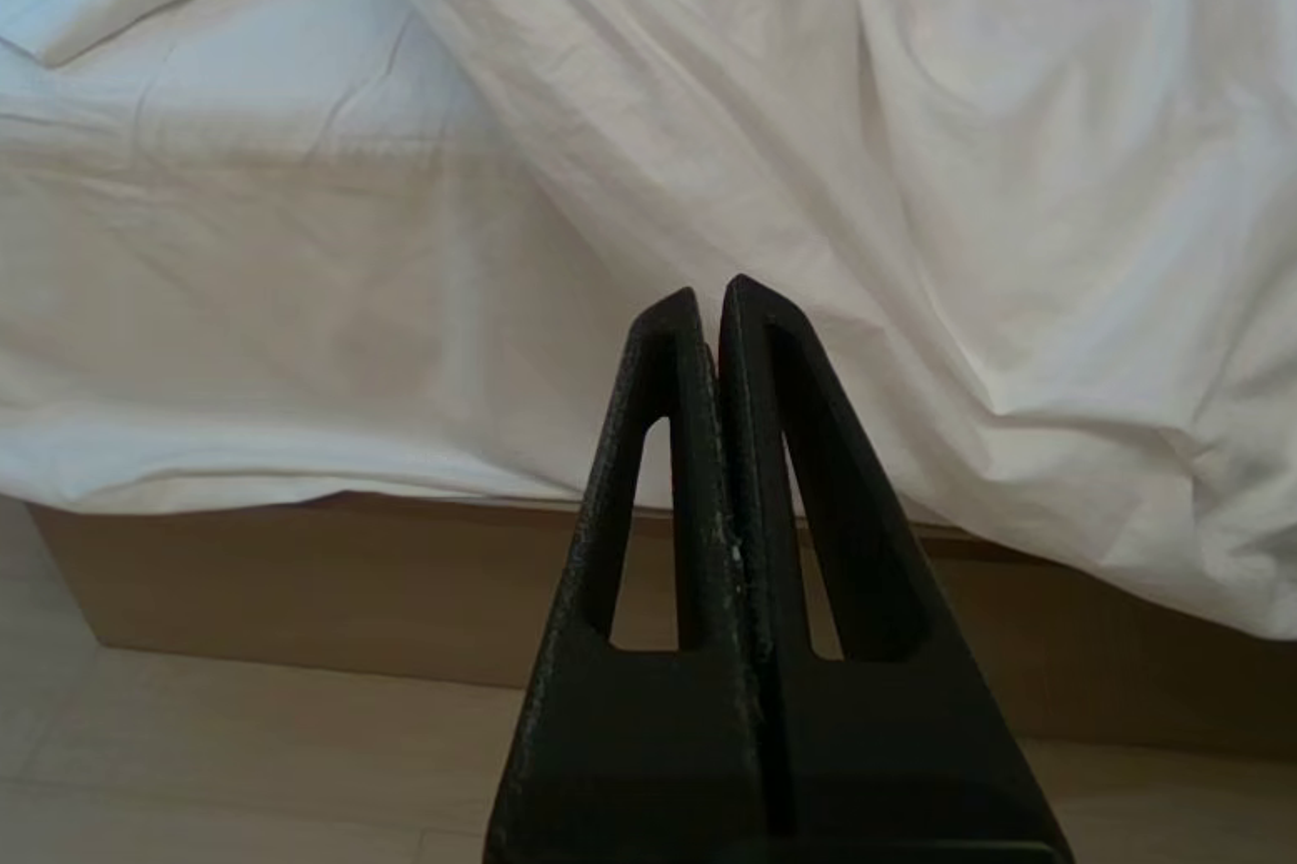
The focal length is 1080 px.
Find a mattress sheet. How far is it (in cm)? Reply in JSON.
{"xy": [182, 274], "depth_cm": 61.4}
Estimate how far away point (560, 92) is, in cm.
42.5
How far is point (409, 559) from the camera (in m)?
0.797
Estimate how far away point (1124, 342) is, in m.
0.412
